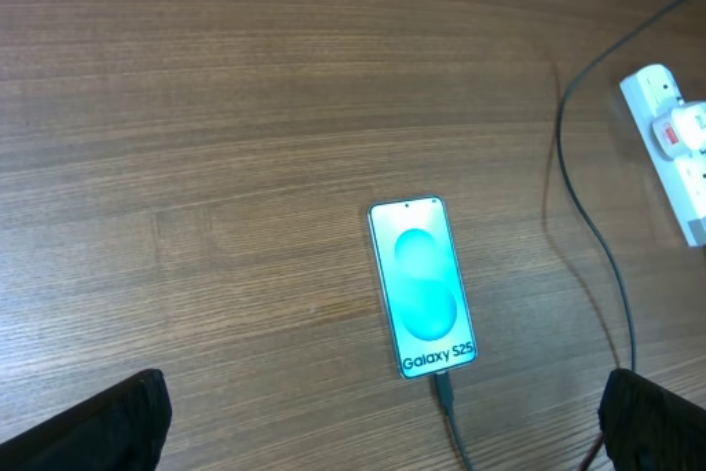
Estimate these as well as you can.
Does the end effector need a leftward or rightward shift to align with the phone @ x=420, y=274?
Right, that's it.
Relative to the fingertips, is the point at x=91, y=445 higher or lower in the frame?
The point at x=91, y=445 is lower in the frame.
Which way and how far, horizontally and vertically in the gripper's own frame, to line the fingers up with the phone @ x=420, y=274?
It's 2.7 centimetres to the right and 12.5 centimetres down in the gripper's frame.
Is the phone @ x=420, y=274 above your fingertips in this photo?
Yes.
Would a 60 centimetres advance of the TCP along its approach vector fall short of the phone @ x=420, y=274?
no
